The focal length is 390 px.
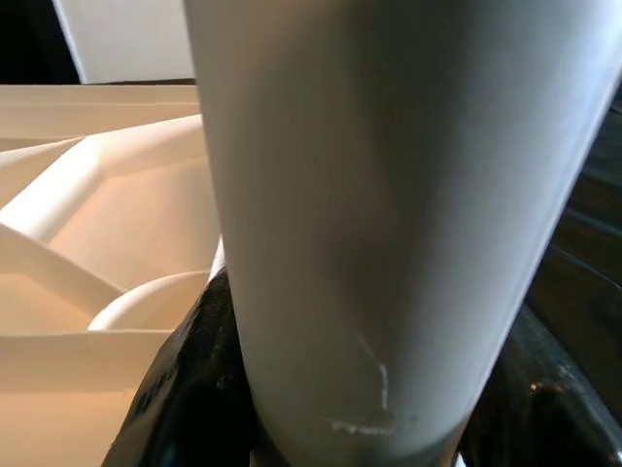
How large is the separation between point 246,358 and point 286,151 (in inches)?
1.27

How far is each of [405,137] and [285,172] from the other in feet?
0.048

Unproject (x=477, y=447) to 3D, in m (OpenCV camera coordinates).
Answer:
(0.026, 0.033, 0.060)

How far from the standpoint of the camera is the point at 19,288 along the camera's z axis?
165mm

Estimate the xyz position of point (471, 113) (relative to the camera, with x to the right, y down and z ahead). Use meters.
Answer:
(0.017, -0.012, 0.041)

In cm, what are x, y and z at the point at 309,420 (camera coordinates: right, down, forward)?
(0.0, 2.7, 5.6)

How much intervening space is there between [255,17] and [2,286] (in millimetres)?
182

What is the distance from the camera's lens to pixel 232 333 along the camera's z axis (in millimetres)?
62

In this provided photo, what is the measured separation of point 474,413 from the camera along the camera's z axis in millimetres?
60

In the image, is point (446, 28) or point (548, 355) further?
point (548, 355)

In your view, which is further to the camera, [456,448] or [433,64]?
[456,448]

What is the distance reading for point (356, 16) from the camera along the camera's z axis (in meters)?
0.039

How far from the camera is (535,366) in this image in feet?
0.188

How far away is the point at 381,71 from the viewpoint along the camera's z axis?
1.57 inches

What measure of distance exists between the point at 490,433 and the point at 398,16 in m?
0.058

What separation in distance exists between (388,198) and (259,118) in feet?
0.058

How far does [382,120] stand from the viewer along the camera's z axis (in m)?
0.042

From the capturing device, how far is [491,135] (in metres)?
0.042

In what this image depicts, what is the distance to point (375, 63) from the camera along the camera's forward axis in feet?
0.131
